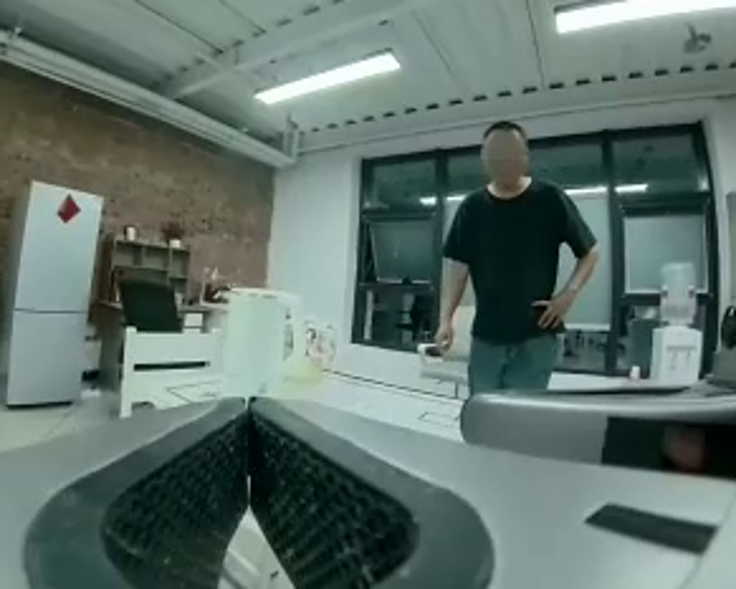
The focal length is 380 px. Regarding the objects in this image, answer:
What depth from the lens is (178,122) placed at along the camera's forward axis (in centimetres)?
304.1

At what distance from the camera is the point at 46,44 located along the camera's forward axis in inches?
75.91

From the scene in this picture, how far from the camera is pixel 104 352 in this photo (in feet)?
8.48

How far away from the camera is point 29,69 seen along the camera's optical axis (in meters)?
1.77

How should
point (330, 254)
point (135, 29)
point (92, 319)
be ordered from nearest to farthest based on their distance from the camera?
point (135, 29)
point (92, 319)
point (330, 254)

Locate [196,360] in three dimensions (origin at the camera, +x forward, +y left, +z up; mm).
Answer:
(1246, 578, -249)

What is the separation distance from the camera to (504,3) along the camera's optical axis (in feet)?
6.84

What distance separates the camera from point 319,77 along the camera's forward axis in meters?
2.38

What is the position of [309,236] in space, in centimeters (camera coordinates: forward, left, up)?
(443.2, 66.3, 67.2)

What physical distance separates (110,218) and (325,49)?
7.552 feet

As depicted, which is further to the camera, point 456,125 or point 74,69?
point 456,125

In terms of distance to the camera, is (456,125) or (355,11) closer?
(355,11)

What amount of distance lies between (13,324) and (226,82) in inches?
107.51

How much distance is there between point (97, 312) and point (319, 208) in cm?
269.9

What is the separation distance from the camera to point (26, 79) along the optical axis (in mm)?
1778

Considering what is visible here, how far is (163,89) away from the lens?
2827mm

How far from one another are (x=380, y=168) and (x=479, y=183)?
1136 mm

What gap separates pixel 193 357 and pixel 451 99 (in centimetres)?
340.9

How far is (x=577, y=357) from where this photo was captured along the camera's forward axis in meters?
3.60

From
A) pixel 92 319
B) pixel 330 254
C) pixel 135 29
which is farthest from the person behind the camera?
pixel 330 254

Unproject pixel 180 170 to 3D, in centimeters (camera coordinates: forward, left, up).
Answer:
(328.2, 180.5, 119.6)

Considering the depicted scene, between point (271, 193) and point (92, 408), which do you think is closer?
point (92, 408)

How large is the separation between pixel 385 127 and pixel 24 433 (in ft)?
13.44
